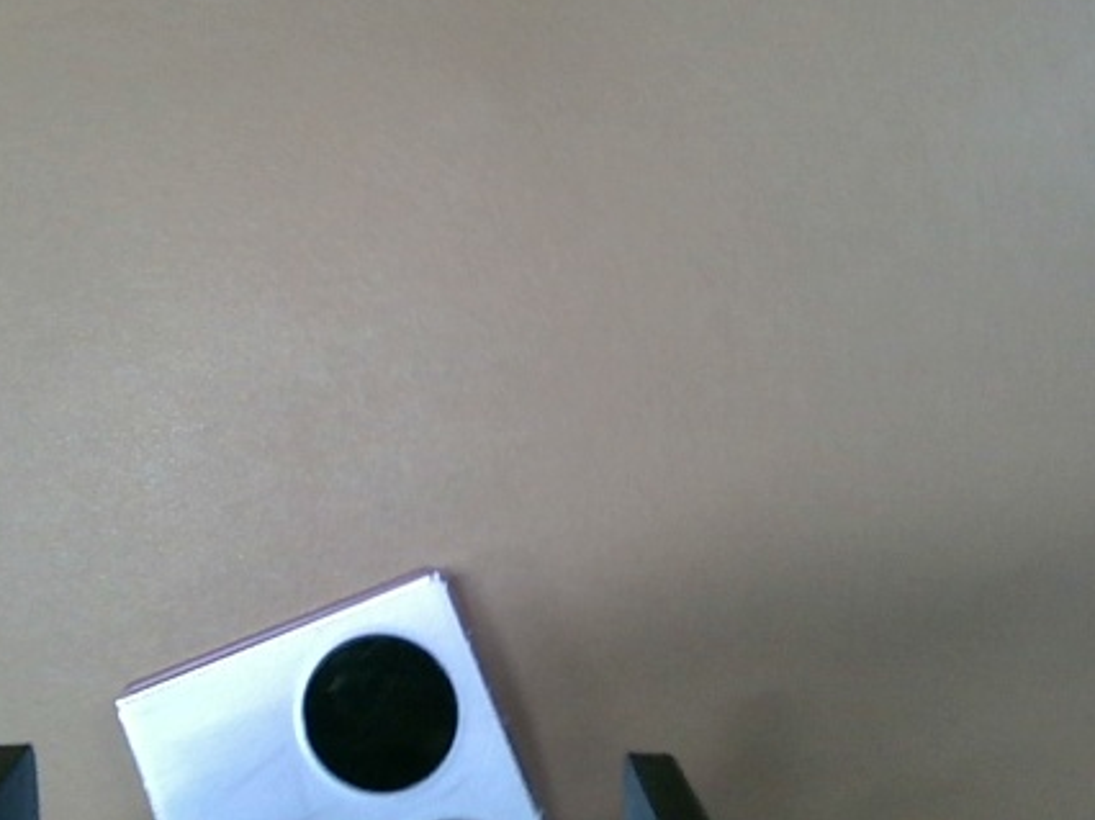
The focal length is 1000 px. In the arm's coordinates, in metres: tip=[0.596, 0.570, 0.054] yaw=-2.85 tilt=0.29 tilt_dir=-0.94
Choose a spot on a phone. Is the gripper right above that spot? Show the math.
Phone: at (240, 795)
Going straight down, the gripper lands at: (371, 737)
Gap right in the image ≈ -0.027 m
Gap up in the image ≈ -0.012 m
Image right, in the arm's axes = (cos(yaw), sin(yaw)) = (cos(-2.85), sin(-2.85)) = (-0.958, -0.287)
Image up, in the arm's axes = (-sin(yaw), cos(yaw)) = (0.287, -0.958)
Move = gap right · image right + gap up · image up = -0.027 · (-0.958, -0.287) + (-0.012) · (0.287, -0.958) = (0.022, 0.019) m
Target = tip + move = (0.596, 0.570) + (0.022, 0.019) = (0.618, 0.589) m
Length of the move = √(0.022² + 0.019²) = 0.029 m
Lined up (within 0.02 m)? 0.029 ≥ 0.02, so no
